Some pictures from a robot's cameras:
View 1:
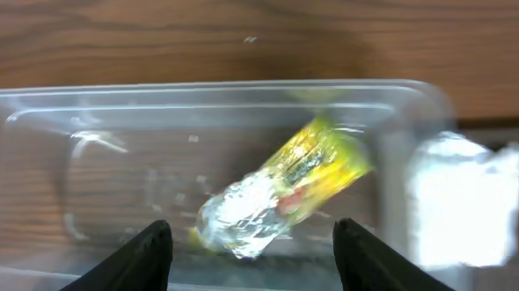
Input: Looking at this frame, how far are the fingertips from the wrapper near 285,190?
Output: approx 0.117 meters
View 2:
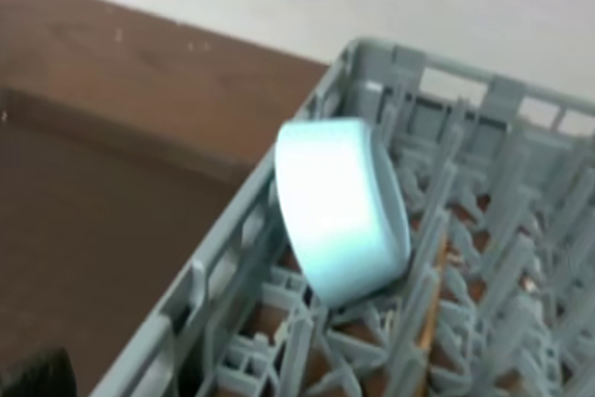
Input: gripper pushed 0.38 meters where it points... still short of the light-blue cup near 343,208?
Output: No.
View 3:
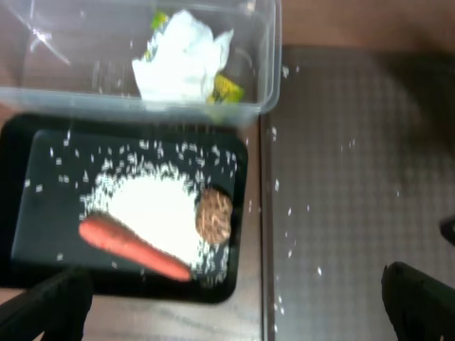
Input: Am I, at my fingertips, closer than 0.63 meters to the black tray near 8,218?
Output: Yes.
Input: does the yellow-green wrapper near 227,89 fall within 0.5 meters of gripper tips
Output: Yes.
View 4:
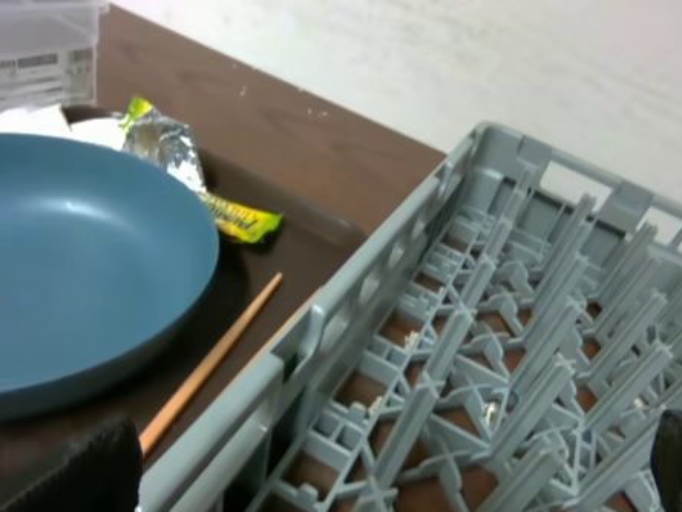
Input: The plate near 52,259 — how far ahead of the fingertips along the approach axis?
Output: 0.202 meters or so.
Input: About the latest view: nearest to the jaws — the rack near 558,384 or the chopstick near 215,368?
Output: Looks like the rack.
